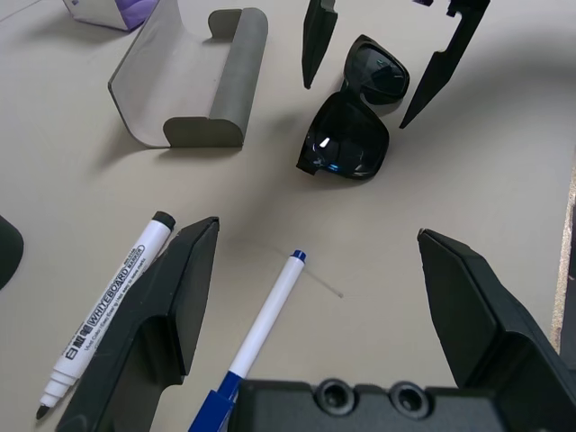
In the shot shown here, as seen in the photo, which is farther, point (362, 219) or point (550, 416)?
point (362, 219)

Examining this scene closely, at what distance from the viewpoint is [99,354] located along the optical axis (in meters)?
0.07

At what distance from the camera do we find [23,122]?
31.2 cm

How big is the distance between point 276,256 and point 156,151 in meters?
0.14

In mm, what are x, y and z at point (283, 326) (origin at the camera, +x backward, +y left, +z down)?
(-193, 2, 59)

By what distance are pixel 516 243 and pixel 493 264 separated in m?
0.02

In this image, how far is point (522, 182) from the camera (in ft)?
0.76

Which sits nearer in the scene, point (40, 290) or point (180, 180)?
point (40, 290)

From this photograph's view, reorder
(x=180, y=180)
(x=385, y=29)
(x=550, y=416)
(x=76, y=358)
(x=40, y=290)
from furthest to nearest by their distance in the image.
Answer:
(x=385, y=29) > (x=180, y=180) > (x=40, y=290) > (x=76, y=358) > (x=550, y=416)

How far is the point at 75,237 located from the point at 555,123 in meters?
0.35

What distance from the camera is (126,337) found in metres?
0.07

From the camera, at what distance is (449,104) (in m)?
0.28

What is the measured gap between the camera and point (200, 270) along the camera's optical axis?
106mm

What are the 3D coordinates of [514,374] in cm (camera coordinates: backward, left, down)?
(-7.7, -5.0, 3.4)

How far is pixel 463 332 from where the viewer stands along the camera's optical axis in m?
0.09

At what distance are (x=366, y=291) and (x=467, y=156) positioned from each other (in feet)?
0.42

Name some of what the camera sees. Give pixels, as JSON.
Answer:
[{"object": "open grey oblong glasses case", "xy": [238, 81]}]

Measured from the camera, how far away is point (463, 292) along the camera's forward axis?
9.2 cm
